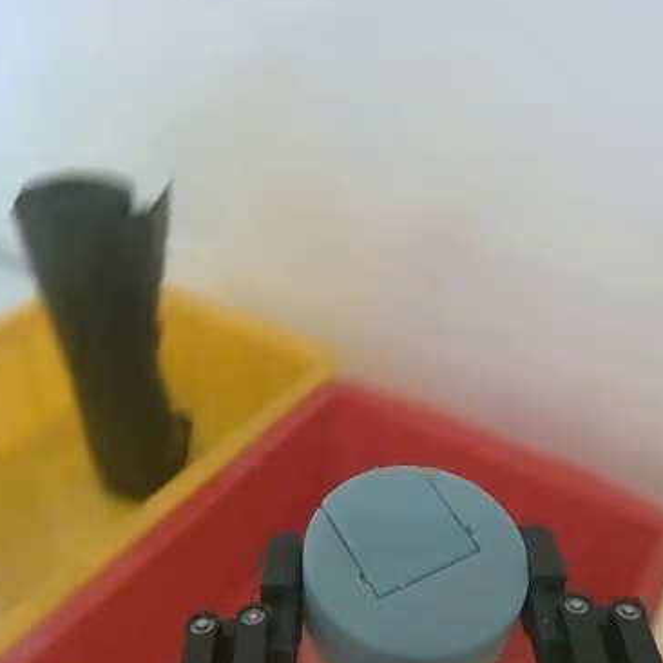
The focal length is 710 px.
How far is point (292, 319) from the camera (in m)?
0.413
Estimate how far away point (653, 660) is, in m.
0.139
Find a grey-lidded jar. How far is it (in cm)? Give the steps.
Location: (413, 591)
Endpoints: (303, 584), (528, 584)
Span in pixels = 528 - 303 = 225 px
True span ~ 4.9 cm
Depth = focal length * true span / span in pixels = 710 * 4.9 / 225 = 15.5 cm
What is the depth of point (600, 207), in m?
0.272
